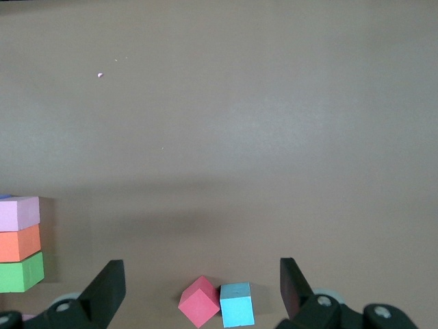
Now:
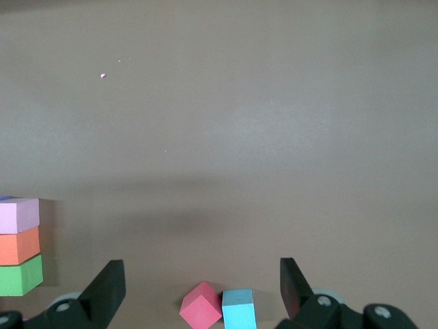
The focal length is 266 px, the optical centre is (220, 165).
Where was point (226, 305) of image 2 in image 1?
[224, 298]
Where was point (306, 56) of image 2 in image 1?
[300, 53]
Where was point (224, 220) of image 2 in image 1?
[221, 215]
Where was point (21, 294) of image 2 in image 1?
[23, 290]
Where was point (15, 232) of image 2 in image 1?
[16, 229]
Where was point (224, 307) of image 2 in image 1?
[222, 300]
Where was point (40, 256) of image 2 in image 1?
[40, 253]
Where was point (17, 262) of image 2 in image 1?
[18, 259]
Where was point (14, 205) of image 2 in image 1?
[15, 203]
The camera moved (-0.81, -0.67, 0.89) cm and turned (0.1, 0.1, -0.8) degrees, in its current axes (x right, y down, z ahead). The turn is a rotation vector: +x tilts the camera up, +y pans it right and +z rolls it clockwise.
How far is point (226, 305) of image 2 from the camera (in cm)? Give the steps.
Match in image 1: (224, 298)
Lens distortion: small
Without the rotation = (224, 298) rotated by (-0.1, -0.1, 0.8) degrees = (222, 299)
Disparity in y = 299 - 305 = -6 px, too small to triangulate
Depth ≈ 51.3 cm
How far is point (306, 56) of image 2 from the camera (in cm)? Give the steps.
Match in image 1: (300, 53)
Lens distortion: small
Without the rotation = (300, 53) rotated by (-0.1, -0.1, 0.8) degrees = (301, 55)
Disparity in x = 301 - 306 = -5 px, too small to triangulate
Depth ≈ 52.8 cm
